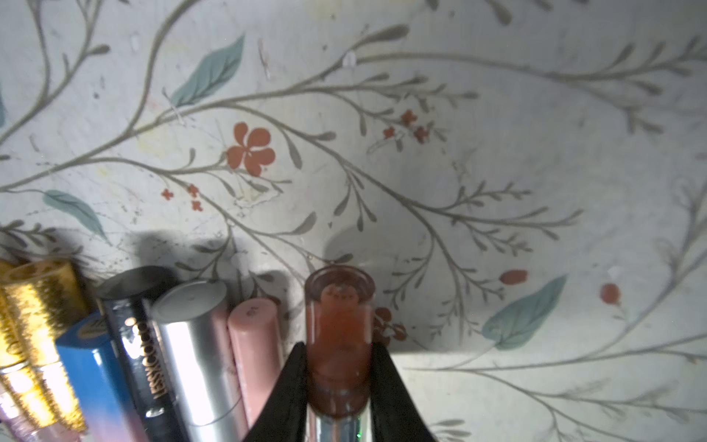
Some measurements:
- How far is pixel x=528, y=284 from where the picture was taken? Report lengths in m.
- About 0.084m.
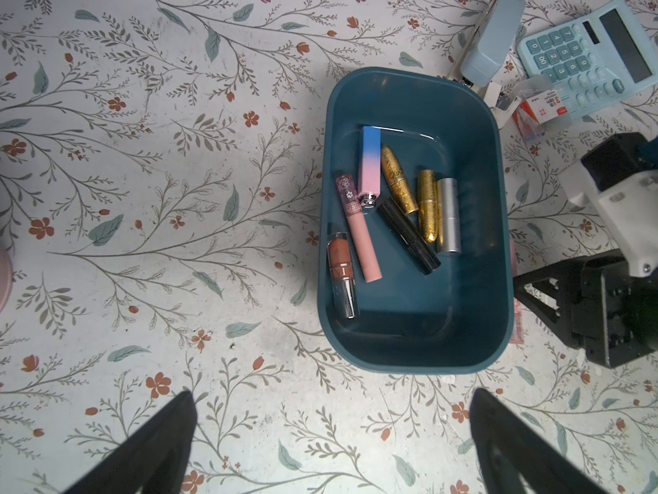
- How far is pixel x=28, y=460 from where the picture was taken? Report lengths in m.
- About 0.211m.
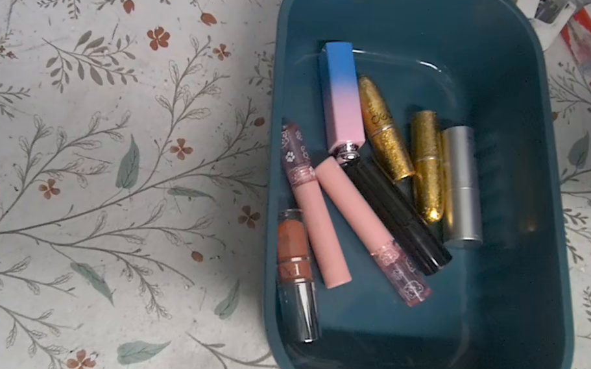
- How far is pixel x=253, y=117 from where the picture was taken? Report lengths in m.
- About 0.309m.
